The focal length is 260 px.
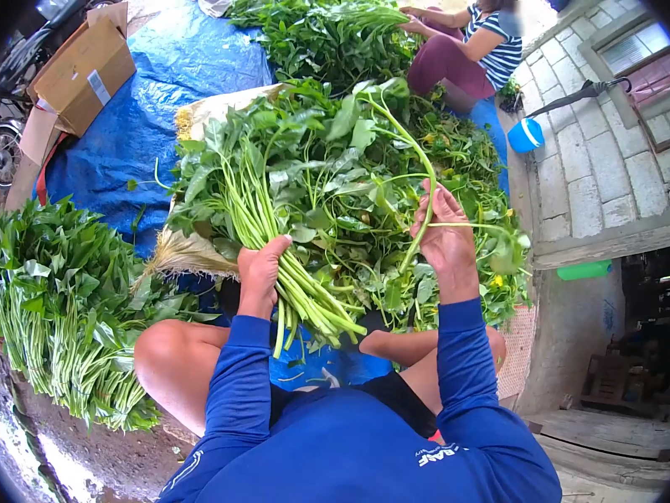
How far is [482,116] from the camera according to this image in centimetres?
122.2

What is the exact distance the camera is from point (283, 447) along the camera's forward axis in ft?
0.811

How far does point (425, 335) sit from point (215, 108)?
0.965 m

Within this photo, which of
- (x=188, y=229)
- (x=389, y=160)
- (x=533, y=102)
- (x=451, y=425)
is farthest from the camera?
(x=533, y=102)

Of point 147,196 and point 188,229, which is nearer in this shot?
point 188,229

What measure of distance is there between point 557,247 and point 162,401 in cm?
158.6

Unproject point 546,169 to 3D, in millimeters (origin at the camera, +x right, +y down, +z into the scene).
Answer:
(1300, -518, 1134)

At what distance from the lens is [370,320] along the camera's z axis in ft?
2.660

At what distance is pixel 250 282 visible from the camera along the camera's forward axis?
386mm

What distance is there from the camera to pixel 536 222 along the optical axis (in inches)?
45.24

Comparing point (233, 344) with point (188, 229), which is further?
point (188, 229)

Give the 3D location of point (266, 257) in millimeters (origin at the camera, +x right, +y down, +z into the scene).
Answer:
(-112, 9, 414)

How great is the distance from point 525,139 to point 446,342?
1.694m

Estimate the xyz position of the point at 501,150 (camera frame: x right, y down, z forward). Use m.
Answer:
(0.937, -0.581, 1.154)

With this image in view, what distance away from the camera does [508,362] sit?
98.4 centimetres

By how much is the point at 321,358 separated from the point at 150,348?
585mm

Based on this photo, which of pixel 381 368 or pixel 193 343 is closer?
pixel 193 343

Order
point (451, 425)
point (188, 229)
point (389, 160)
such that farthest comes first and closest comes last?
1. point (389, 160)
2. point (188, 229)
3. point (451, 425)

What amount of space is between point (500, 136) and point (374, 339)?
136.6 cm

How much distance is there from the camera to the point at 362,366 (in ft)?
2.602

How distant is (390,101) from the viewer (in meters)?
0.957

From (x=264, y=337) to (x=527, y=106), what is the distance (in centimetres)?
224.7

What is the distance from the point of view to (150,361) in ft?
0.860
